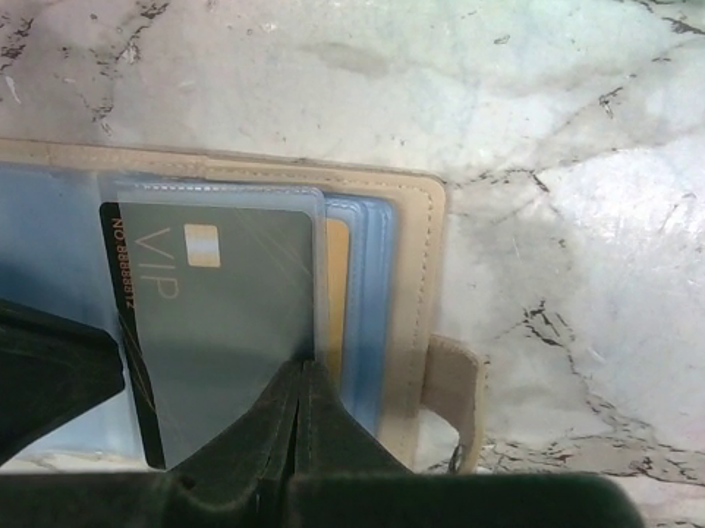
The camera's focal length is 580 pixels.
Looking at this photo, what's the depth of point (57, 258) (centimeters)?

Approximately 15.3 cm

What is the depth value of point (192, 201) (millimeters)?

Approximately 138 mm

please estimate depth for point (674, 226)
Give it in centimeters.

Approximately 12.9 cm

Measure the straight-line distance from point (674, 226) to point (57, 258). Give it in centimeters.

Approximately 15.3 cm

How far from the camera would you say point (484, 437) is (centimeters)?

Approximately 15.8 cm

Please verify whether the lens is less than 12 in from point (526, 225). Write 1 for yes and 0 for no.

1

